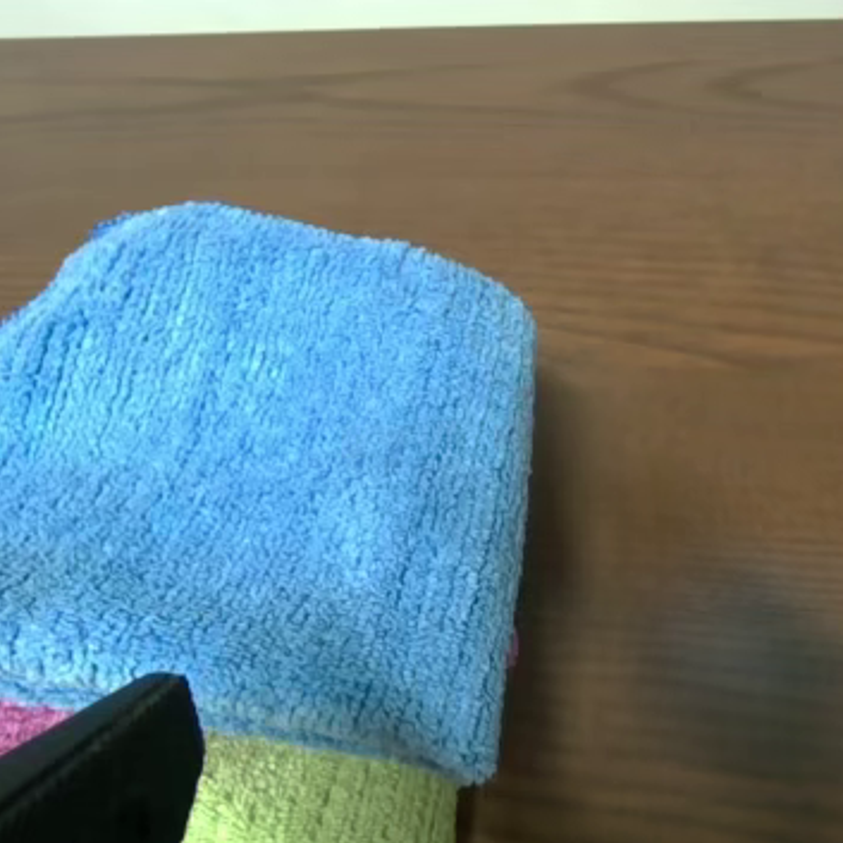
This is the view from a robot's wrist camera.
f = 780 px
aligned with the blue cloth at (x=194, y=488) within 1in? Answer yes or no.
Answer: No.
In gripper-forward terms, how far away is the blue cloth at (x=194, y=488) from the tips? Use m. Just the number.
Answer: 0.073
